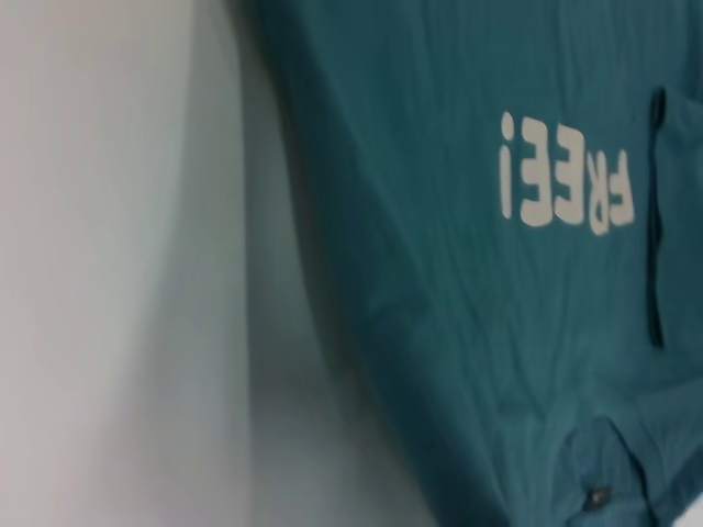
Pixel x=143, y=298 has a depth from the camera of 176 millimetres.
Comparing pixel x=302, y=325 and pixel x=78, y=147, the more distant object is pixel x=302, y=325.
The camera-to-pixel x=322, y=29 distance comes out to 221 millimetres.
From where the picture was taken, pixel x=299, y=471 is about 213 millimetres away.
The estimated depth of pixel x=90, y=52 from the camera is 170 millimetres.
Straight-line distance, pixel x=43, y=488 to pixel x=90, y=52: 106 millimetres.
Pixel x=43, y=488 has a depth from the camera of 153 millimetres.
